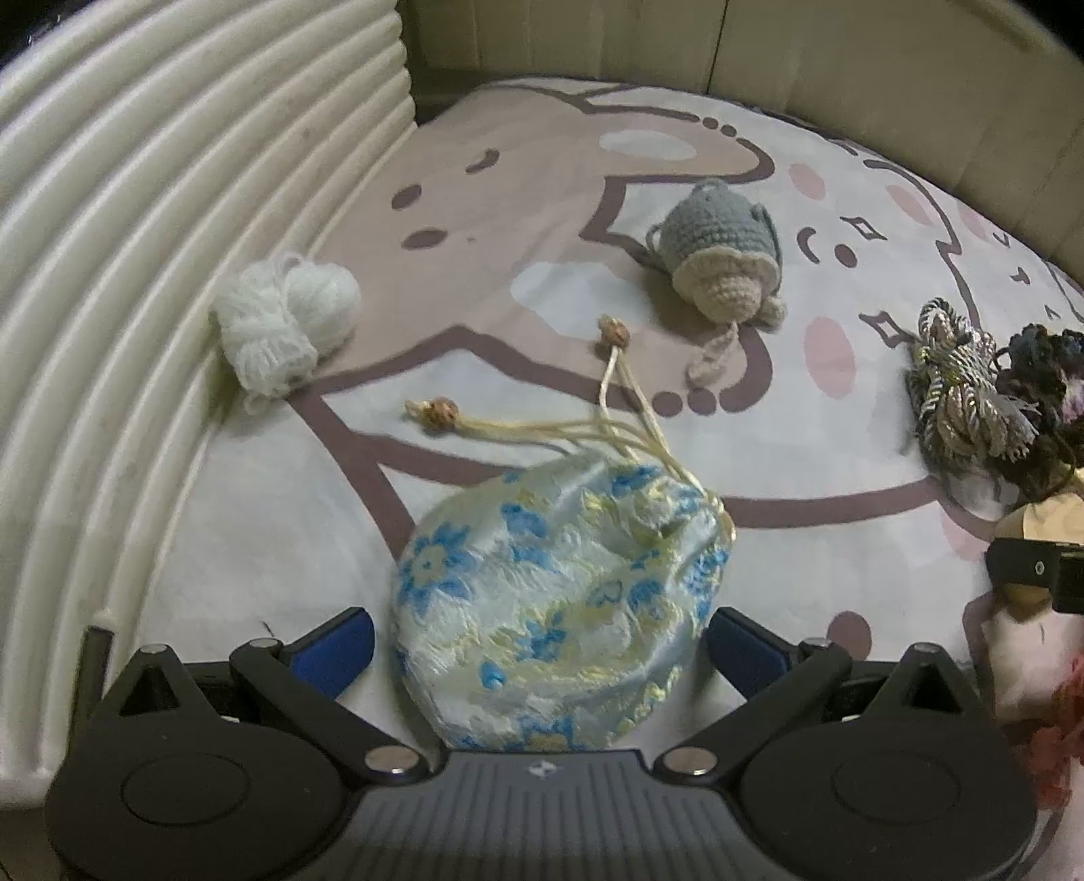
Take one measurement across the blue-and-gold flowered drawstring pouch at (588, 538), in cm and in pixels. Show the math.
Physical span ≈ 9.5 cm
Edge pixels: (393, 623), (704, 489)
Span in the image = √((704 - 393)² + (623 - 489)²) = 339 px
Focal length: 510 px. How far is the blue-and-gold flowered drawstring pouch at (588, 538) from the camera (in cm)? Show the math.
Distance = focal length · physical span / span in the image = 510 · 9.5 / 339 = 14.3 cm
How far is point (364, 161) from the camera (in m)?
0.26
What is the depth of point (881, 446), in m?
0.18
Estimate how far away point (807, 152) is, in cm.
27.9
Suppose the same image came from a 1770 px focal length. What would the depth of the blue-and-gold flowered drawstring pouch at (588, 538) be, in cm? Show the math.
Distance = focal length · physical span / span in the image = 1770 · 9.5 / 339 = 49.6 cm
